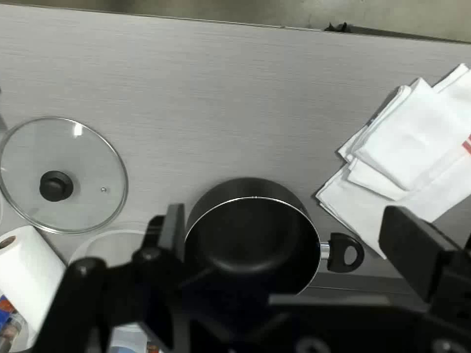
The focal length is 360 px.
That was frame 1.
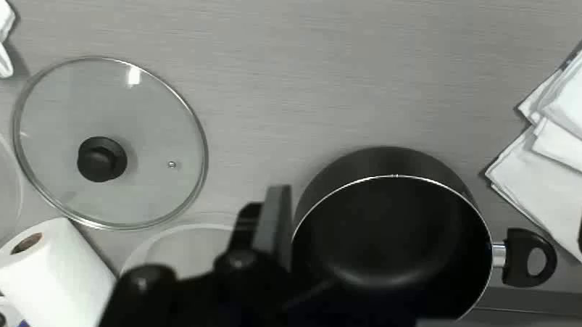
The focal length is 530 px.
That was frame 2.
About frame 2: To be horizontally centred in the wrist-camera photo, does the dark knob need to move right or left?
right
